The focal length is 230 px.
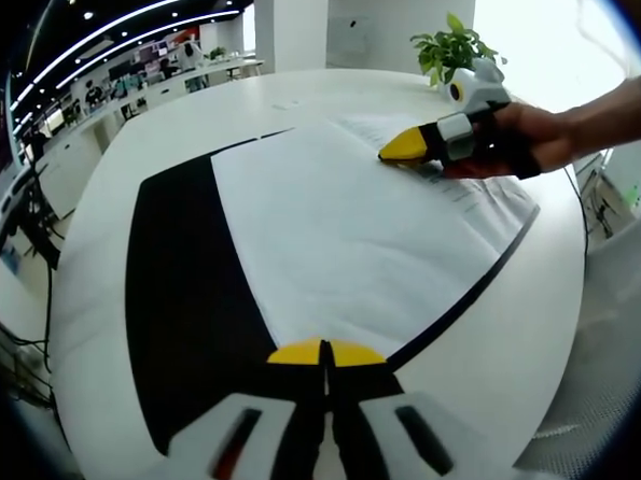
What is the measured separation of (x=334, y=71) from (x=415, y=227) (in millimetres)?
994

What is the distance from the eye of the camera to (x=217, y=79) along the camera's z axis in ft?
11.192

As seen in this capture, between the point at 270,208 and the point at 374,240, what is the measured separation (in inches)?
3.67

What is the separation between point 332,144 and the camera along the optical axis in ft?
0.884

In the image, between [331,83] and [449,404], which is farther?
[331,83]

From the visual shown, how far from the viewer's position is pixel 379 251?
6.44 inches

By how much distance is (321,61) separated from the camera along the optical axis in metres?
2.298

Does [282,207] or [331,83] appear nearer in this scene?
[282,207]

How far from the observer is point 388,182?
8.54 inches

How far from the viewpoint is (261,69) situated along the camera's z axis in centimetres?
226.6

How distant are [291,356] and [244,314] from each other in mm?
56

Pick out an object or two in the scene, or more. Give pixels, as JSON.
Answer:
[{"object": "potted plant", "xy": [451, 51]}]

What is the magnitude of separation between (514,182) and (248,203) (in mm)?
359

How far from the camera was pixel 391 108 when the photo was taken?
16.69 inches

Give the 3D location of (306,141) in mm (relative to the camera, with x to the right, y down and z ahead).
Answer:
(-19, -129, 278)

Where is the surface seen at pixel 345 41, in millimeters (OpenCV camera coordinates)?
(343, -2876, 2336)

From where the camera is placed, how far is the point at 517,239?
17.5 cm

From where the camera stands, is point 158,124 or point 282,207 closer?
point 282,207
